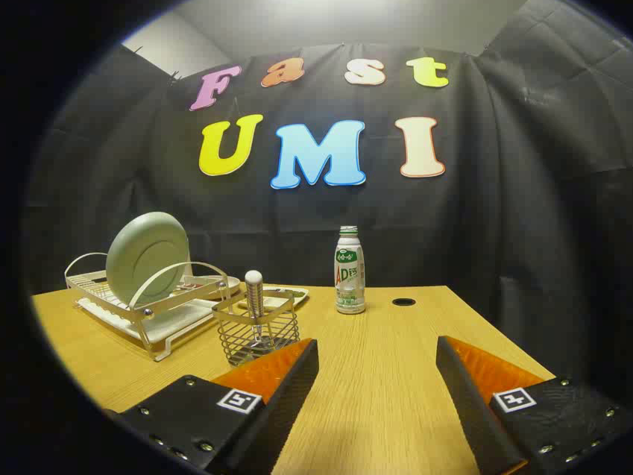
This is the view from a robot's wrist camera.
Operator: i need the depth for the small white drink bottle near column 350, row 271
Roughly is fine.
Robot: 18 in
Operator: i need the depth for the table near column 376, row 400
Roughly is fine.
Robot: 7 in
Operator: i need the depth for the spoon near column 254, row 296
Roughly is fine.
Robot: 9 in
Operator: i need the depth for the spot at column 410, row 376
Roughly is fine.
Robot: 9 in
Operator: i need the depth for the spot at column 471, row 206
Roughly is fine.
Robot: 28 in
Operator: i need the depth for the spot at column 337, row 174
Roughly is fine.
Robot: 33 in
